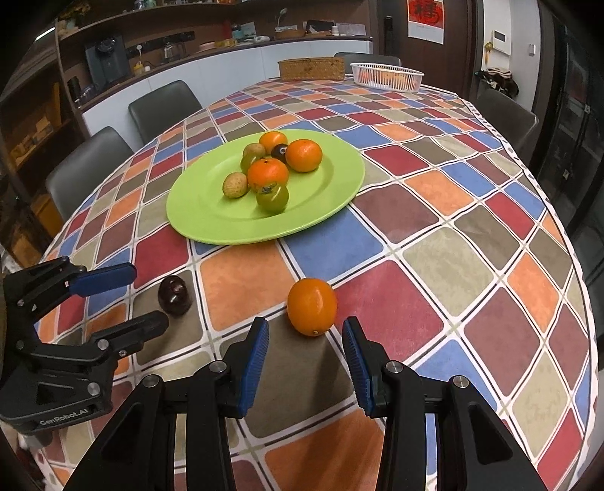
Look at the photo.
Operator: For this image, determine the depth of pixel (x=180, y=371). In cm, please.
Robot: 12.9 centimetres
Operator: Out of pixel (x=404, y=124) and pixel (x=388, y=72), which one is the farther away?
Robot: Pixel (x=388, y=72)
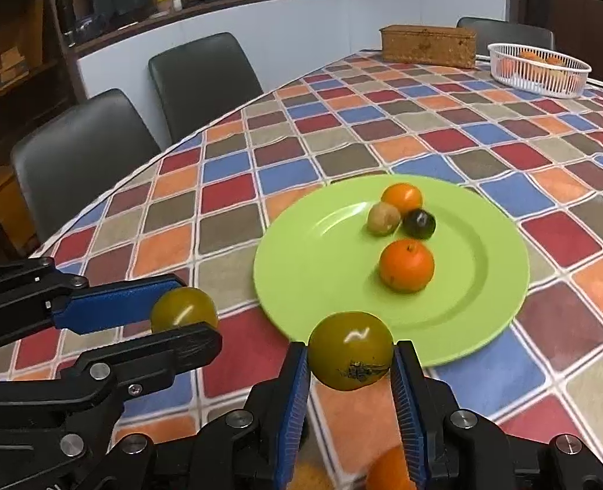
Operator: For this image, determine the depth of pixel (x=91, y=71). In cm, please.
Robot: 80.6 centimetres
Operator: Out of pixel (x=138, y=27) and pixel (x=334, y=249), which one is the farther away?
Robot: Pixel (x=138, y=27)
